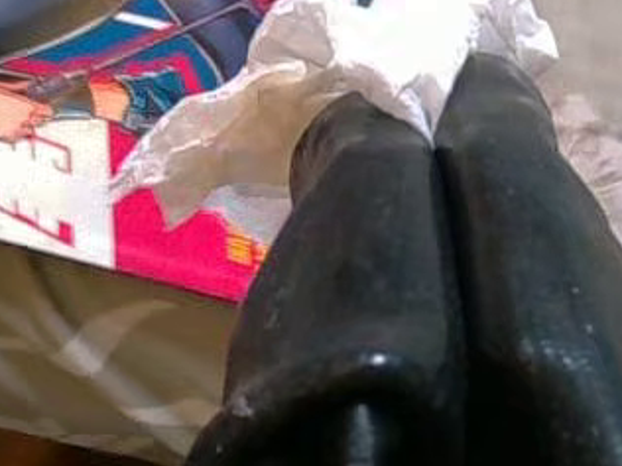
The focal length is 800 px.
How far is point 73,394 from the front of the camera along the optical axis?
10.19 inches

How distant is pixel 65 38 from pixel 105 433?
0.408 ft

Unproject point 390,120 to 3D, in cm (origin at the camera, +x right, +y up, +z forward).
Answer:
(0.7, 1.0, 7.3)

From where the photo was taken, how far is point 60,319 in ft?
0.817

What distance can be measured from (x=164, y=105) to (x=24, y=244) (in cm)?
5.6

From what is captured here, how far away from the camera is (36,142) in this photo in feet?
0.764

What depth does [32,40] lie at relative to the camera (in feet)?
0.766

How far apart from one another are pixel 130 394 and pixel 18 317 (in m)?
0.041

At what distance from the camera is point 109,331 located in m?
0.248

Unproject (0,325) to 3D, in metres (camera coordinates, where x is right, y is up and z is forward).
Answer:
(-0.094, -0.028, 0.254)

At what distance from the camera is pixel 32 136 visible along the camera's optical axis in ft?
0.765

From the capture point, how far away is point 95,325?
0.248 m

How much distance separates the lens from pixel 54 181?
232 mm

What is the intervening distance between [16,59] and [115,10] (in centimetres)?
3.1

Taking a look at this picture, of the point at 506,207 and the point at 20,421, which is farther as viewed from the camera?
the point at 20,421

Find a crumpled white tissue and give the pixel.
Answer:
[337,59]

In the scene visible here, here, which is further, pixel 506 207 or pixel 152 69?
pixel 152 69
